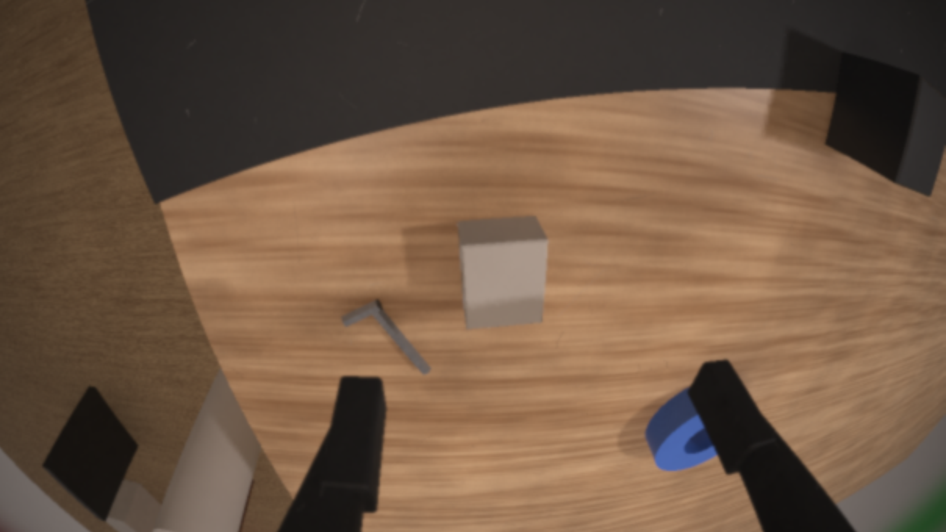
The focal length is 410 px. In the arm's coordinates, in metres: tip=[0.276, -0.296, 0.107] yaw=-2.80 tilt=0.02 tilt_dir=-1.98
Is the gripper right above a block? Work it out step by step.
Block: pixel (502, 271)
Going straight down, the gripper lands at: (525, 295)
Gap right in the picture: about -0.008 m
Gap up in the picture: about 0.009 m
Picture right, in the arm's axes = (cos(yaw), sin(yaw)) = (cos(-2.80), sin(-2.80)) = (-0.942, -0.335)
Picture up, in the arm's axes = (-sin(yaw), cos(yaw)) = (0.335, -0.942)
Move = gap right * picture right + gap up * picture up = -0.008 * (-0.942, -0.335) + 0.009 * (0.335, -0.942) = (0.011, -0.006) m
Goal = tip + move = (0.276, -0.296) + (0.011, -0.006) = (0.287, -0.302) m
Distance to move = sqrt(0.011^2 + (-0.006)^2) = 0.013 m
Lined up (within 0.02 m)? 0.013 < 0.02, so yes
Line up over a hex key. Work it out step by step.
Hex key: pixel (390, 329)
Going straight down, the gripper lands at: (525, 295)
Gap right in the picture: about -0.049 m
Gap up in the picture: about -0.026 m
Picture right, in the arm's axes = (cos(yaw), sin(yaw)) = (cos(-2.80), sin(-2.80)) = (-0.942, -0.335)
Picture up, in the arm's axes = (-sin(yaw), cos(yaw)) = (0.335, -0.942)
Move = gap right * picture right + gap up * picture up = -0.049 * (-0.942, -0.335) + (-0.026) * (0.335, -0.942) = (0.037, 0.041) m
Goal = tip + move = (0.276, -0.296) + (0.037, 0.041) = (0.313, -0.255) m
Distance to move = sqrt(0.037^2 + 0.041^2) = 0.055 m
Already lined up (within 0.02 m)? 0.055 >= 0.02, so no
